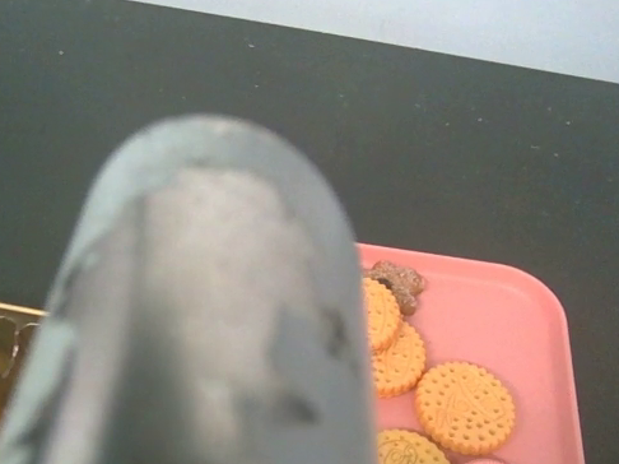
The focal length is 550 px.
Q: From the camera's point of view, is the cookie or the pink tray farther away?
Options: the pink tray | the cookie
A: the pink tray
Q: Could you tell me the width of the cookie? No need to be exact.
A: 5 centimetres
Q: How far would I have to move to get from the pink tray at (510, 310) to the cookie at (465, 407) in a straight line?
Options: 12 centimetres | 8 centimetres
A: 8 centimetres
